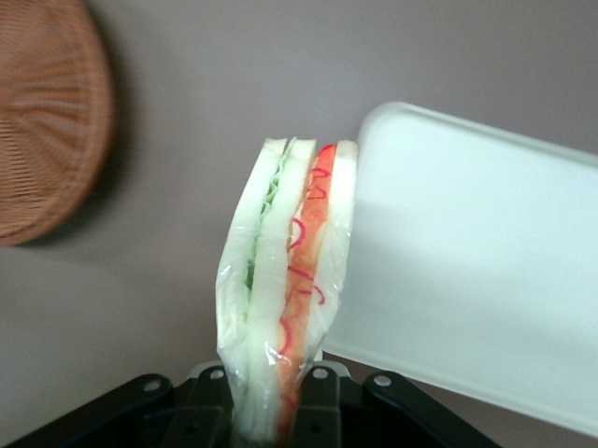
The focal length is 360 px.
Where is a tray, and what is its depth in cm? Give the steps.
Location: (486, 272)
Edge pixels: (450, 389), (519, 135)
Apparent span = √((519 − 450)² + (389 − 135)²) = 263 px
Real span ≈ 26.8 cm
Depth = focal length × real span / apparent span = 360 × 26.8 / 263 = 36.7 cm
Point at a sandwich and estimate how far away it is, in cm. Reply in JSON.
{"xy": [285, 299], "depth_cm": 12.4}
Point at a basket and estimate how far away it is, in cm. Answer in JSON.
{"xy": [47, 122], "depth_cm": 36.9}
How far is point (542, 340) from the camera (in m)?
0.366
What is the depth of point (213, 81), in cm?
36.1
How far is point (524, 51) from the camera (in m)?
0.328
